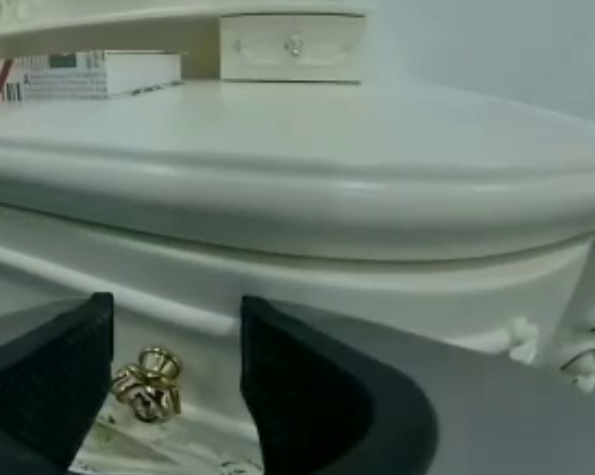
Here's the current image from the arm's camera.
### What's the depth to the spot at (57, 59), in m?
0.165 m

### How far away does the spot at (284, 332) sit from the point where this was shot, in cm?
8.8 cm

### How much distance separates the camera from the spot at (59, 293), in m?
0.102 m

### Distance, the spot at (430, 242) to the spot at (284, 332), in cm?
4.6 cm

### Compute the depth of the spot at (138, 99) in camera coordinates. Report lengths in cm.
18.6 cm

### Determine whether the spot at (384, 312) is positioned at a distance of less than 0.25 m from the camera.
Yes

